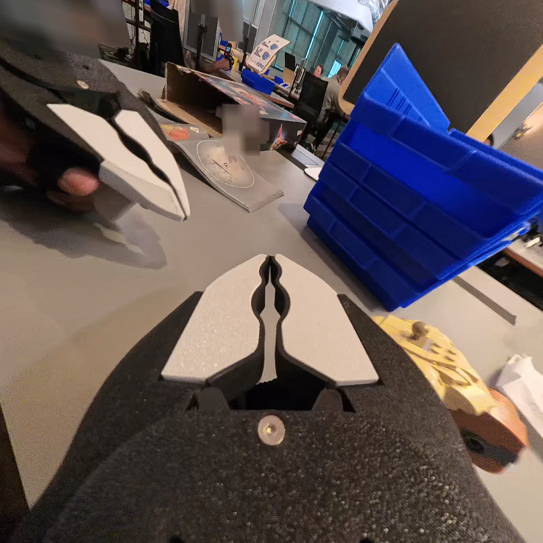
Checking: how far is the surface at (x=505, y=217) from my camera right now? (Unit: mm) 191mm.
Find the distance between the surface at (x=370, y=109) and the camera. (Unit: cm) 25.6cm.
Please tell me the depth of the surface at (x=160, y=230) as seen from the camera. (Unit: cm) 24.4cm.
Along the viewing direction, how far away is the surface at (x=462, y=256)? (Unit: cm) 21.2cm.
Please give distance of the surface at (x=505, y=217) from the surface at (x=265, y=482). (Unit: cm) 26.2cm.
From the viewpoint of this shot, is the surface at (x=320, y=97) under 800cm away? Yes.
